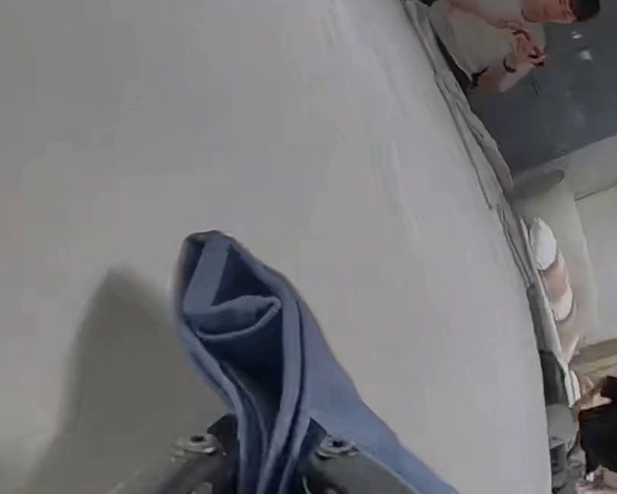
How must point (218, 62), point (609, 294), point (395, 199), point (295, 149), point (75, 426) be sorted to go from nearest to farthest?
point (75, 426) < point (218, 62) < point (295, 149) < point (395, 199) < point (609, 294)

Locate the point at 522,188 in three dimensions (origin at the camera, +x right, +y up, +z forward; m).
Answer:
(1.661, 0.444, 3.077)

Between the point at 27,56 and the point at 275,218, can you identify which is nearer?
the point at 27,56

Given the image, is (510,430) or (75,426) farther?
(510,430)

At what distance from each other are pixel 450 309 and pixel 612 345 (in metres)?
4.788

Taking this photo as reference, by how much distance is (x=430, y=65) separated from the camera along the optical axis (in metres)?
1.105

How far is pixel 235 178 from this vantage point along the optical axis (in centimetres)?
23.1

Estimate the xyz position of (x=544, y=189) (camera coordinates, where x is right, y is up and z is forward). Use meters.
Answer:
(1.771, 0.422, 2.923)

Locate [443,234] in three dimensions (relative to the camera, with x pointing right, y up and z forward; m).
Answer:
(0.185, 0.016, 0.574)

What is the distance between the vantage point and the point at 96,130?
0.533ft

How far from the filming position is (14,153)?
0.128 meters

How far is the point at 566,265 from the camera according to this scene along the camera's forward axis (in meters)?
3.242

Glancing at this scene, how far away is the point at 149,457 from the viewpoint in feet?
0.452

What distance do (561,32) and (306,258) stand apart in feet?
10.012

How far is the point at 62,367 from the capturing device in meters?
0.125

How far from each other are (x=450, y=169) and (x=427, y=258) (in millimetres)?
367

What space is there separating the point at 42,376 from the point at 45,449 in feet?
0.079

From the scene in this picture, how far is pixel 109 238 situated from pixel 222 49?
0.163m

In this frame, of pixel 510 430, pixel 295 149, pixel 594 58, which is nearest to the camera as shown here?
pixel 295 149

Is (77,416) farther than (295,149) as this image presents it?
No

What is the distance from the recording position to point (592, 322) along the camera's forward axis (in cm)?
367.2

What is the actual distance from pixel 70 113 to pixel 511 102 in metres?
3.203

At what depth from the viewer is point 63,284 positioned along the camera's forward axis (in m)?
0.133
